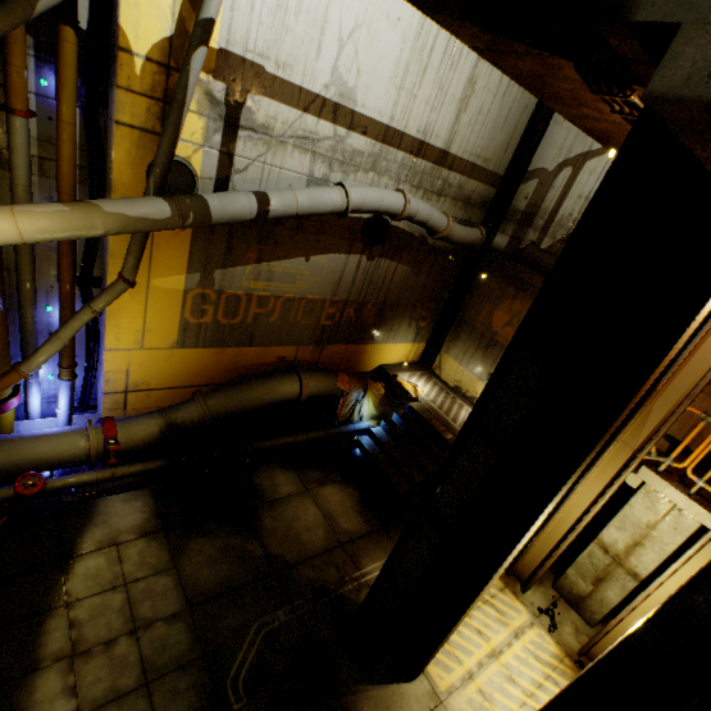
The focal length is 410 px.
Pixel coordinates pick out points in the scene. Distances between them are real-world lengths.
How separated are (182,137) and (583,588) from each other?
1157 centimetres

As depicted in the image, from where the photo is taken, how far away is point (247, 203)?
6822 mm

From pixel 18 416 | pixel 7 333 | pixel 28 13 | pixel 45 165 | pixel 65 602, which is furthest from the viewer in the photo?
pixel 18 416

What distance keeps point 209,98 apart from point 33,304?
4521 mm

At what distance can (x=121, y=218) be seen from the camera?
5.92 meters

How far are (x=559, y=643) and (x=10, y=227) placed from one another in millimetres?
11392

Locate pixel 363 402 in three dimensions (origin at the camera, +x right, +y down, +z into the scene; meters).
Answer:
(0.22, 1.34, 11.56)

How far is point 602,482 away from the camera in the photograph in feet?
24.6

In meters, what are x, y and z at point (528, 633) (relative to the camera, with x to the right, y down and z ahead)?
(3.38, 5.44, 7.84)

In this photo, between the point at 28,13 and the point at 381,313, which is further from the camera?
the point at 381,313

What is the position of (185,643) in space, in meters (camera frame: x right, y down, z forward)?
(-2.49, 4.23, 5.95)

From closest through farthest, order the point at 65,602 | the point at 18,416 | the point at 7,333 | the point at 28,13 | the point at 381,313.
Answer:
the point at 28,13
the point at 65,602
the point at 7,333
the point at 18,416
the point at 381,313

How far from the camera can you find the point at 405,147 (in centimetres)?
930

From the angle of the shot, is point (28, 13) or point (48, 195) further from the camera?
point (48, 195)

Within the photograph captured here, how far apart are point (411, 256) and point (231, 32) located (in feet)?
20.8

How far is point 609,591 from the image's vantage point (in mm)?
8112

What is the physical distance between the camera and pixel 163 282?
7965mm

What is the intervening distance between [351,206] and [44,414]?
24.8 ft

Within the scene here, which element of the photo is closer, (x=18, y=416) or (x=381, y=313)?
(x=18, y=416)

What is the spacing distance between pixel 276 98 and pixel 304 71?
687mm

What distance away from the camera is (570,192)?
10334 mm

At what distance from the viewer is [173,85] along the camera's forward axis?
253 inches

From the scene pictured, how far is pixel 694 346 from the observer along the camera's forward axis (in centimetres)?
633
